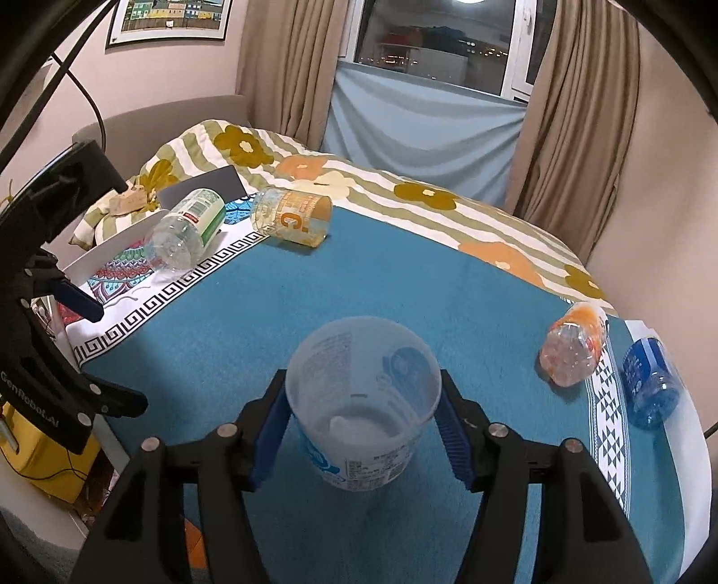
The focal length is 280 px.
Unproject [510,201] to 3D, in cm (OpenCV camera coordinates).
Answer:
(78.8, -55.4, 122.5)

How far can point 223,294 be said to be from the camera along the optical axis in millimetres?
230

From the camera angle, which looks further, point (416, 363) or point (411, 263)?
point (411, 263)

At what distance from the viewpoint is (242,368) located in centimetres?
17.8

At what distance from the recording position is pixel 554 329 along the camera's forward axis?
7.52 inches

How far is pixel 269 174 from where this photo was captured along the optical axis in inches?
40.16

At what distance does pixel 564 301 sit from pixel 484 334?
0.632 ft

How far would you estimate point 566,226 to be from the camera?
1112mm

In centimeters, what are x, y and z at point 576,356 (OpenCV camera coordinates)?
(17.7, 4.1, 17.3)

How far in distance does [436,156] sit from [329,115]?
0.68m

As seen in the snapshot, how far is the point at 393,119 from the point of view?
4.155 ft

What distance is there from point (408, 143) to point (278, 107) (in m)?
0.78

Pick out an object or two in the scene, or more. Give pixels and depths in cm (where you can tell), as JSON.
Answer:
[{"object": "translucent cup", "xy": [362, 404], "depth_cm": 15.2}, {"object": "teal cloth", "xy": [279, 323], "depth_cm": 21.5}, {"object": "bed", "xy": [403, 188], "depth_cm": 102.9}, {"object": "blue bottle", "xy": [650, 386]}, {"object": "orange bottle", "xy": [574, 348], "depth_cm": 17.3}]

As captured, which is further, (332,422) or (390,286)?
(390,286)

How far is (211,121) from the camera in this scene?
3.046 feet

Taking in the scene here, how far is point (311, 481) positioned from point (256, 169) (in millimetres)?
1198

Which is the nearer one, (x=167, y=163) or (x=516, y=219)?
(x=167, y=163)

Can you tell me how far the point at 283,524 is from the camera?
0.11 metres
